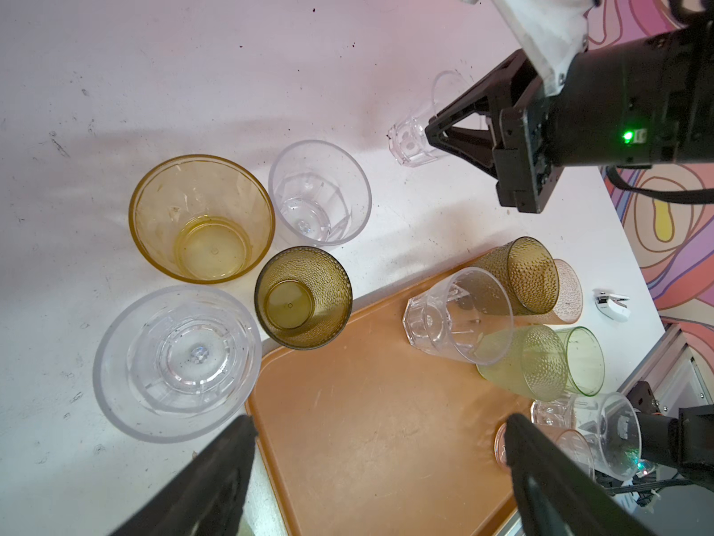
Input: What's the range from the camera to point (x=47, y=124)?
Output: 0.259 m
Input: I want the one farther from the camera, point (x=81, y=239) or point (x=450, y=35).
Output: point (x=450, y=35)
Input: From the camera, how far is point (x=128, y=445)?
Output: 0.240 m
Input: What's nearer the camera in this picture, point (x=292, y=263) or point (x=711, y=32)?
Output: point (x=711, y=32)
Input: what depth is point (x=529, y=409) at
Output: 0.383 m
